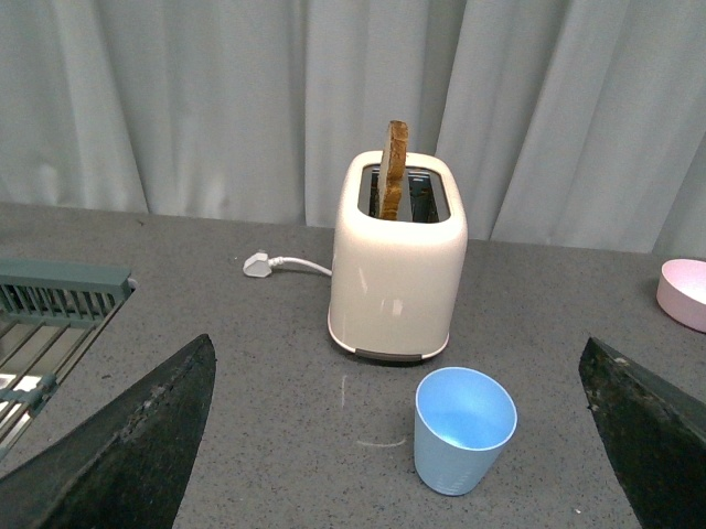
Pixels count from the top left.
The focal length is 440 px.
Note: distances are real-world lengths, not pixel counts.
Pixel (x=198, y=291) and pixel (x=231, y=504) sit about 12 inches from each other.
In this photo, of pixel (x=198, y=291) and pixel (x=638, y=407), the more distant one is pixel (x=198, y=291).
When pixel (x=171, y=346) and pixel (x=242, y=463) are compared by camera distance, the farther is pixel (x=171, y=346).
